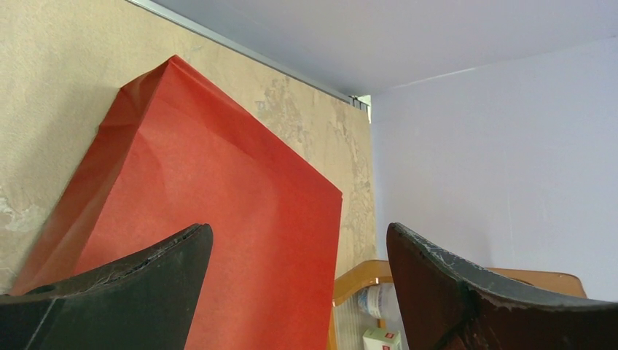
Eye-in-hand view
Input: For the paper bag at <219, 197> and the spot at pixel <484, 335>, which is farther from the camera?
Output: The paper bag at <219, 197>.
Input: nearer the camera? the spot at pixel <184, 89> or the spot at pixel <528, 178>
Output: The spot at pixel <184, 89>.
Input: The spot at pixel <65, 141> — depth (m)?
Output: 0.221 metres.
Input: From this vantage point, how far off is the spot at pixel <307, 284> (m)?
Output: 0.292 metres.
